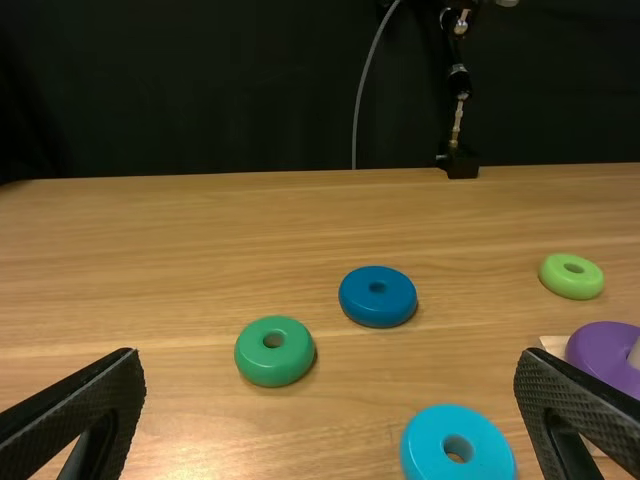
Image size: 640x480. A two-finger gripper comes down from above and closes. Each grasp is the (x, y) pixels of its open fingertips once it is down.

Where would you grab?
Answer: [[328, 294], [427, 306]]

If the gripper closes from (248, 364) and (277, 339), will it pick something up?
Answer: No

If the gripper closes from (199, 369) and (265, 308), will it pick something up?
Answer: No

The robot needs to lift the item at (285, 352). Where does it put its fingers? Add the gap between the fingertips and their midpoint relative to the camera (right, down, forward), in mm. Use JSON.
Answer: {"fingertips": [[220, 363], [327, 350]], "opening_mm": 79, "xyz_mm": [-36, 88, 290]}

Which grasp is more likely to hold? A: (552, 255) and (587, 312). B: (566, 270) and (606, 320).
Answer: A

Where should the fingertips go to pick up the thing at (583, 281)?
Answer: [[527, 267], [614, 297]]

